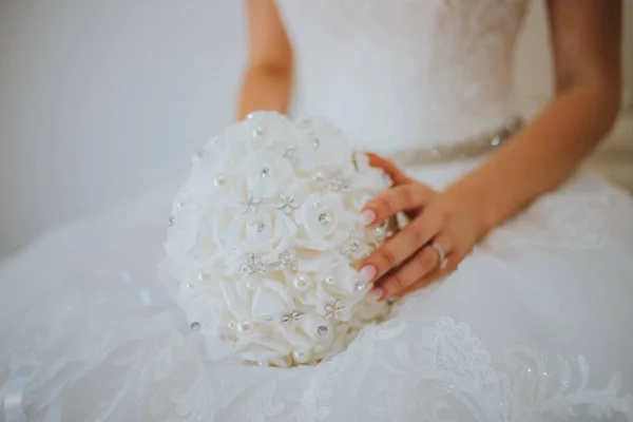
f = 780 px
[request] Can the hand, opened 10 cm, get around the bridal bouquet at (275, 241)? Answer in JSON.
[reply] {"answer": false}
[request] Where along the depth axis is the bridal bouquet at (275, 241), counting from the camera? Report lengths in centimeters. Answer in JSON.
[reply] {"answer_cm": 65.5}
